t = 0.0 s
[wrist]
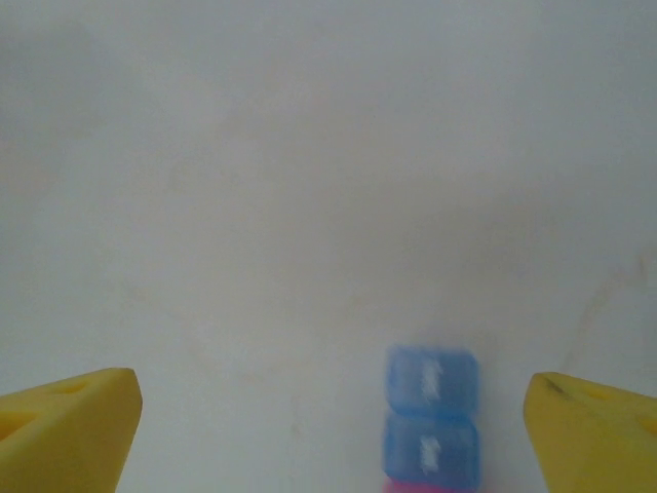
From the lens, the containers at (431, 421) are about 18 cm away.
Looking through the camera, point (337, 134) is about 27 cm away.
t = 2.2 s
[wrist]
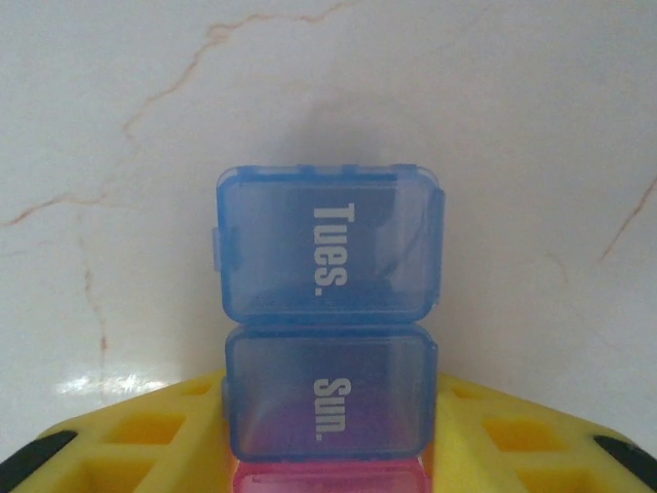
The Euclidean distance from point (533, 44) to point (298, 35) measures 5 cm.
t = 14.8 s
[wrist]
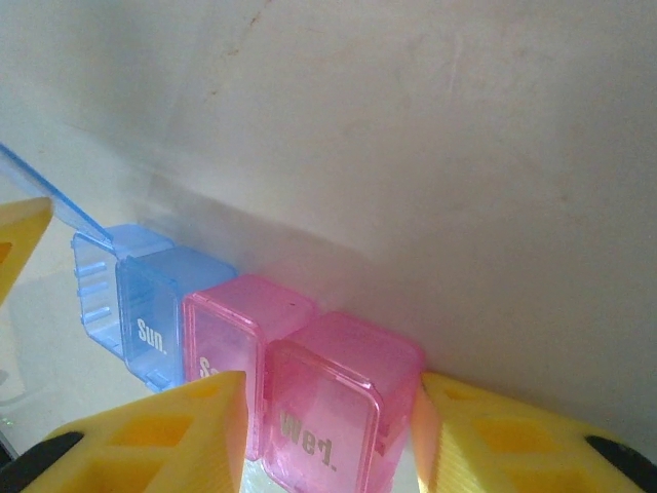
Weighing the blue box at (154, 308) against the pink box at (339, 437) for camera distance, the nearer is the pink box.
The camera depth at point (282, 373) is 8 cm.
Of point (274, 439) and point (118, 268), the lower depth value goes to point (274, 439).
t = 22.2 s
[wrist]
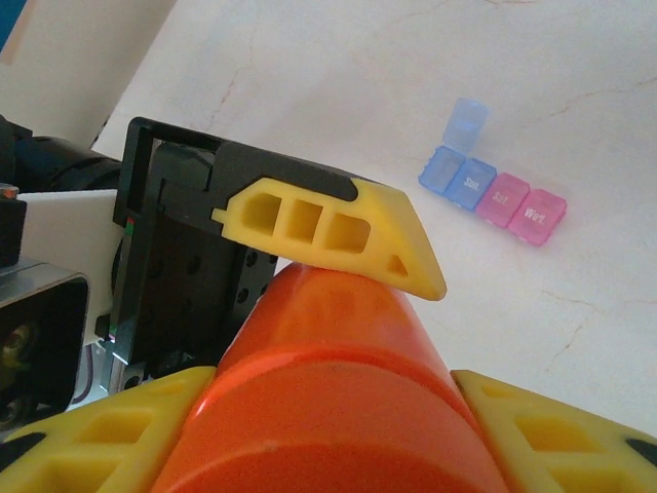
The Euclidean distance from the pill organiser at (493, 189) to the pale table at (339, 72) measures 22 cm.
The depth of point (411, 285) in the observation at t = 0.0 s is 22 cm.
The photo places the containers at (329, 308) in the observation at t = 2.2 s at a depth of 8 cm.
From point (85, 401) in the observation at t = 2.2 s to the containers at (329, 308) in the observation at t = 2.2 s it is 7 cm.
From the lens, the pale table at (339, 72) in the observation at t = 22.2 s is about 44 cm away.
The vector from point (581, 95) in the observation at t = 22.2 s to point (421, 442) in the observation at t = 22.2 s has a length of 37 cm.
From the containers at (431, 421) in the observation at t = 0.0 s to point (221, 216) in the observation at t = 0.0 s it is 18 cm.
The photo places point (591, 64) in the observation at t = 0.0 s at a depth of 23 cm.
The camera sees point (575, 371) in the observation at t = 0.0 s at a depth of 19 cm.
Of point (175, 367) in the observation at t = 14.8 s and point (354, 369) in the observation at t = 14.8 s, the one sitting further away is point (175, 367) in the observation at t = 14.8 s.
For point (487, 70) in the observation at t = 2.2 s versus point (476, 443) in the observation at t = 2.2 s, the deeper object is point (487, 70) in the observation at t = 2.2 s.
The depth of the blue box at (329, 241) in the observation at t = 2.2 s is 7 cm.
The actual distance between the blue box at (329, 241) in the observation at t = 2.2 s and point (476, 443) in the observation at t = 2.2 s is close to 4 cm.
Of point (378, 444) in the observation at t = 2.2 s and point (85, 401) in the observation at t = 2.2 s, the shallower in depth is point (378, 444) in the observation at t = 2.2 s.
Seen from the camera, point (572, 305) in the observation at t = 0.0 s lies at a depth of 20 cm.
